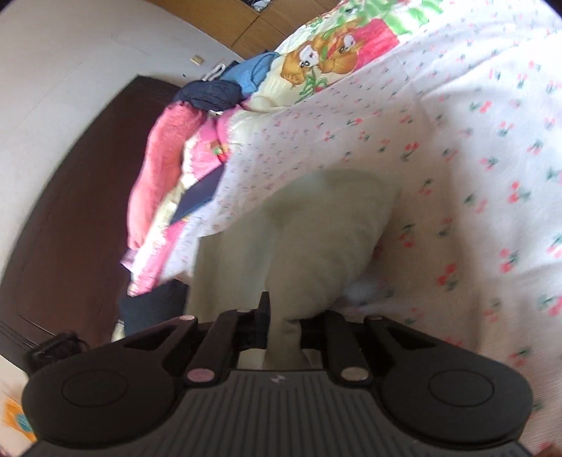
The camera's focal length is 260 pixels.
<question>In terms of distance to the camera, which is greater: the spot at pixel x=291, y=391 or the spot at pixel x=383, y=287?</question>
<answer>the spot at pixel x=383, y=287</answer>
<question>which one closer to camera, the spot at pixel x=402, y=177 or the spot at pixel x=250, y=91?</question>
<answer>the spot at pixel x=402, y=177</answer>
<question>How far is the spot at pixel x=320, y=162 from where the picture was taken (millimeters)?</question>
<answer>278 millimetres</answer>
<question>Depth of the spot at pixel x=211, y=433 from the viewer (millimeters)?</question>
<answer>38 millimetres</answer>
<question>Estimate the distance that separates the spot at pixel x=211, y=433 and the spot at pixel x=472, y=215. (Unit: millimeters)</question>
<answer>167 millimetres</answer>
<question>Distance between the spot at pixel x=320, y=162 and the spot at pixel x=250, y=91 please
(Unit: millimeters)</question>
<answer>701 millimetres</answer>
